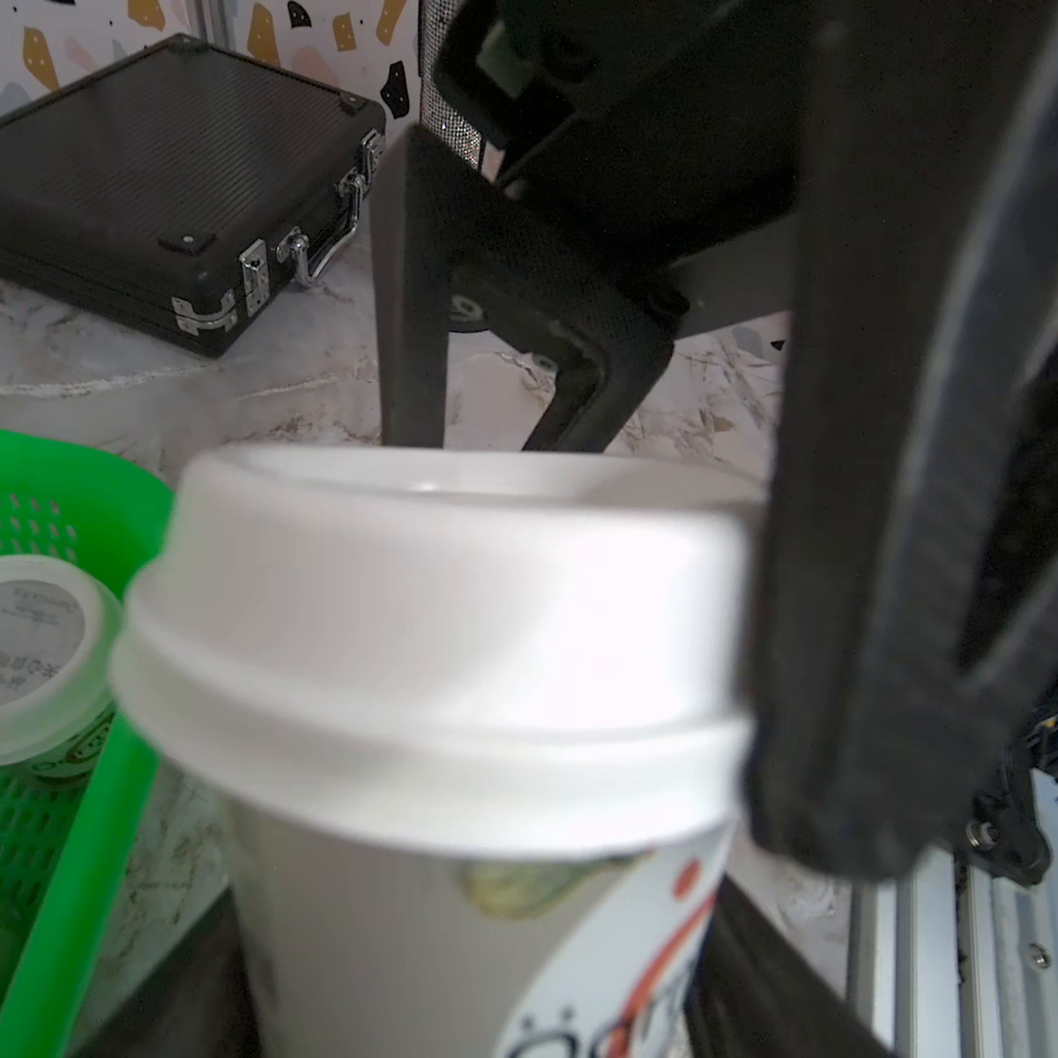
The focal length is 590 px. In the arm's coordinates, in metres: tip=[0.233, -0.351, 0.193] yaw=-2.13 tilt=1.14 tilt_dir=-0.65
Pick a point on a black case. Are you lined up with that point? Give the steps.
Black case: at (151, 196)
Where the gripper would land if lowered straight down: (400, 981)
Gap right in the picture ≈ -0.196 m
Gap up in the picture ≈ 0.390 m
Picture right, in the arm's axes = (cos(yaw), sin(yaw)) = (cos(-2.13), sin(-2.13)) = (-0.531, -0.848)
Picture up, in the arm's axes = (-sin(yaw), cos(yaw)) = (0.848, -0.531)
Move = gap right × picture right + gap up × picture up = -0.196 × (-0.531, -0.848) + 0.390 × (0.848, -0.531) = (0.435, -0.041) m
Goal = tip + move = (0.233, -0.351) + (0.435, -0.041) = (0.668, -0.392) m
Length of the move = √(0.435² + (-0.041)²) = 0.437 m
Lined up (within 0.02 m)? 0.437 ≥ 0.02, so no
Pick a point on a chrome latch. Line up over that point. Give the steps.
Chrome latch: at (257, 284)
Where the gripper would land if lowered straight down: (400, 981)
Gap right in the picture ≈ -0.127 m
Gap up in the picture ≈ 0.362 m
Picture right, in the arm's axes = (cos(yaw), sin(yaw)) = (cos(-2.13), sin(-2.13)) = (-0.531, -0.848)
Picture up, in the arm's axes = (-sin(yaw), cos(yaw)) = (0.848, -0.531)
Move = gap right × picture right + gap up × picture up = -0.127 × (-0.531, -0.848) + 0.362 × (0.848, -0.531) = (0.374, -0.085) m
Goal = tip + move = (0.233, -0.351) + (0.374, -0.085) = (0.607, -0.436) m
Length of the move = √(0.374² + (-0.085)²) = 0.384 m
Lined up to begin with (within 0.02 m)? 0.384 ≥ 0.02, so no
